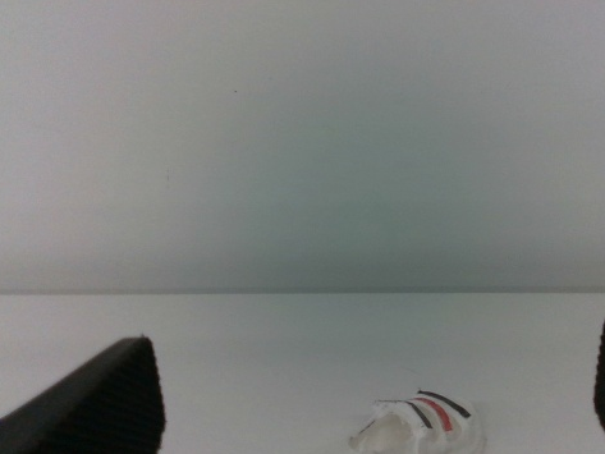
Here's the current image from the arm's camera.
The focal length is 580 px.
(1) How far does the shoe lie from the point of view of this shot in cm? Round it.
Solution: 37 cm.
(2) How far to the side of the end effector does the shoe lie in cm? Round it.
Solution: Right 3 cm.
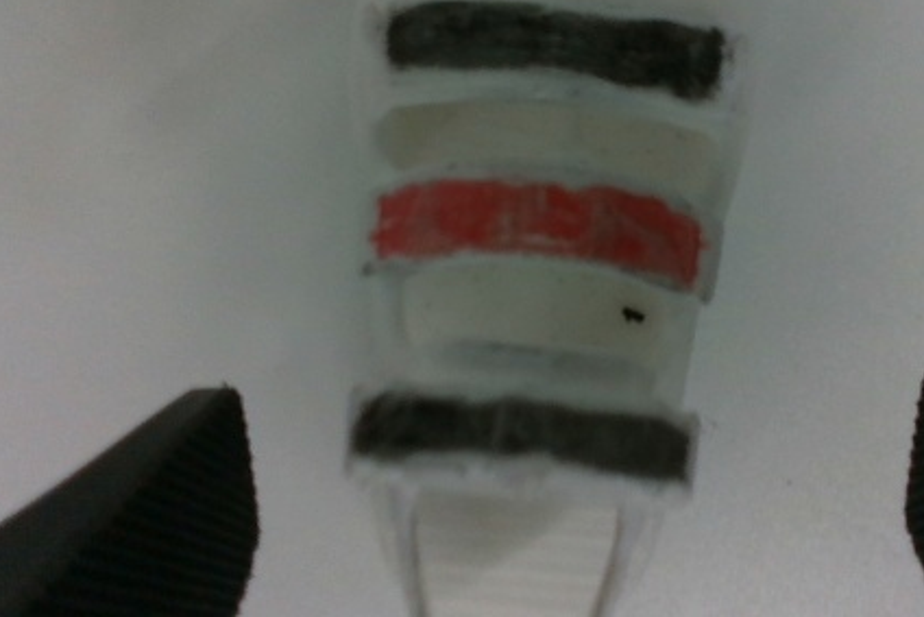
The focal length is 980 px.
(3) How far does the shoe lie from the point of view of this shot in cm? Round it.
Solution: 11 cm.
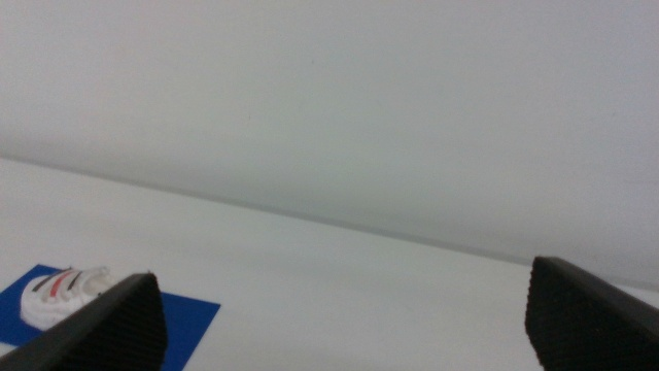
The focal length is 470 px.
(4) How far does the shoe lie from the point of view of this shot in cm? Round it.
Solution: 40 cm.
